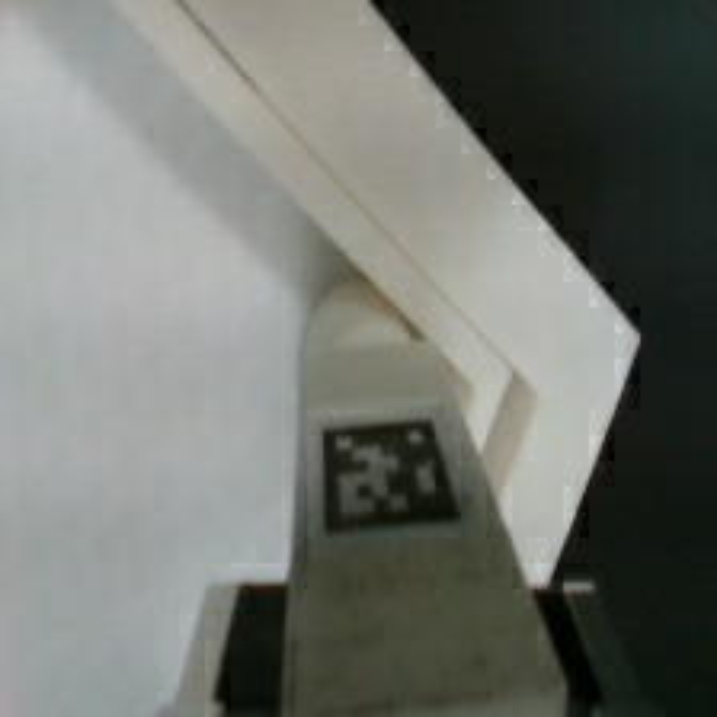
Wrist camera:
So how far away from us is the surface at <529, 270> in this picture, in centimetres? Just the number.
11.8
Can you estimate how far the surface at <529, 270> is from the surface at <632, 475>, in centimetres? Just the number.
7.5
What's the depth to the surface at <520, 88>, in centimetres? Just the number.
14.0
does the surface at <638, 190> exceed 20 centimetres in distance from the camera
No
